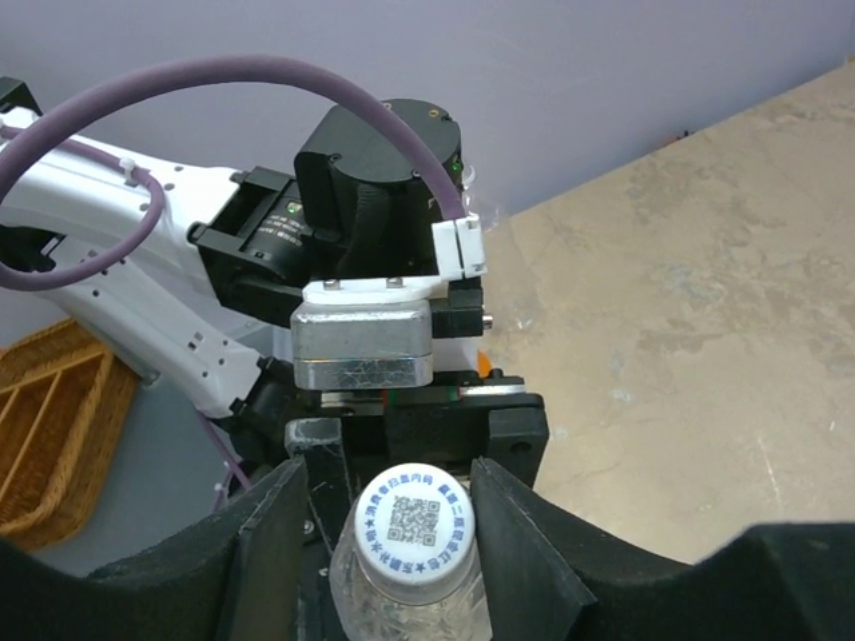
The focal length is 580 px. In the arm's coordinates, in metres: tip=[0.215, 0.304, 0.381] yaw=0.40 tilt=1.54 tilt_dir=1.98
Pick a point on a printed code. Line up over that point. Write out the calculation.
Printed code: pixel (413, 526)
Going straight down, the gripper lands at: (388, 470)
Gap right in the picture ≈ 0.005 m
Gap up in the picture ≈ -0.014 m
Picture right, in the arm's axes = (cos(yaw), sin(yaw)) = (cos(0.40), sin(0.40)) = (0.921, 0.389)
Picture up, in the arm's axes = (-sin(yaw), cos(yaw)) = (-0.389, 0.921)
Move = gap right * picture right + gap up * picture up = 0.005 * (0.921, 0.389) + (-0.014) * (-0.389, 0.921) = (0.010, -0.011) m
New position = tip + move = (0.215, 0.304) + (0.010, -0.011) = (0.225, 0.293) m
Length of the move = sqrt(0.010^2 + (-0.011)^2) = 0.015 m
Lined up to begin with (within 0.02 m)? 0.015 < 0.02, so yes
